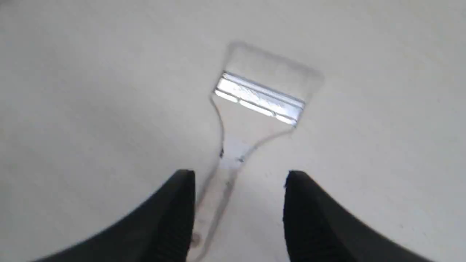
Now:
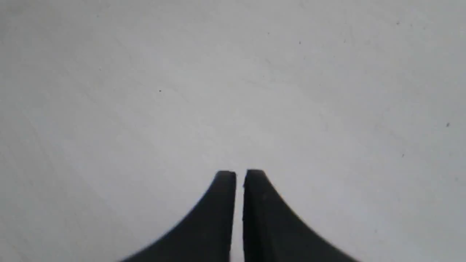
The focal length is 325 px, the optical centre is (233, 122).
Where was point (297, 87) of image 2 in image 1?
out of view
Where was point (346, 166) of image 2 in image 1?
out of view
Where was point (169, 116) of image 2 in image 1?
out of view
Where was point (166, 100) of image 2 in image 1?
out of view
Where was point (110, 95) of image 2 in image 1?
out of view
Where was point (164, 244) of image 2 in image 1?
on the gripper
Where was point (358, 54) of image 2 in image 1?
out of view
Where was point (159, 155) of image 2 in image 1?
out of view
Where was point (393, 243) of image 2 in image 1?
out of view
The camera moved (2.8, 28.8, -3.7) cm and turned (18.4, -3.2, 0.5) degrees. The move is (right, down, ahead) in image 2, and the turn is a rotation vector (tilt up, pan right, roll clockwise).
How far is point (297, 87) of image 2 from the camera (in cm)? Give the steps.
In image 1: out of view, so can't triangulate
Depth by eye ≈ 27.8 cm
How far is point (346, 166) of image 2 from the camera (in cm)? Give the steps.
In image 1: out of view, so can't triangulate
Depth by eye ≈ 24.1 cm
